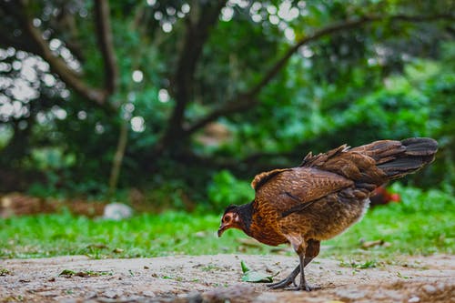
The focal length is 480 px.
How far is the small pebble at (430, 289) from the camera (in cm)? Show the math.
Edge pixels: (422, 288), (437, 288)
True span ≈ 8.0 cm
Span in the image = 437 − 422 = 15 px
Depth = focal length × true span ÷ span in the image = 480 × 8.0 ÷ 15 = 256.0 cm
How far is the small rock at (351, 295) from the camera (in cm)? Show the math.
Edge pixels: (335, 294), (366, 294)
True span ≈ 16.3 cm
Span in the image = 366 − 335 = 31 px
Depth = focal length × true span ÷ span in the image = 480 × 16.3 ÷ 31 = 252.4 cm
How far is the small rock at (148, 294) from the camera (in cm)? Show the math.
Edge pixels: (142, 292), (155, 294)
True span ≈ 7.4 cm
Span in the image = √((155 − 142)² + (294 − 292)²) = 13 px
Depth = focal length × true span ÷ span in the image = 480 × 7.4 ÷ 13 = 273.2 cm
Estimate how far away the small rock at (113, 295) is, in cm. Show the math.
Edge pixels: (104, 292), (122, 293)
True span ≈ 9.7 cm
Span in the image = √((122 − 104)² + (293 − 292)²) = 18 px
Depth = focal length × true span ÷ span in the image = 480 × 9.7 ÷ 18 = 258.7 cm
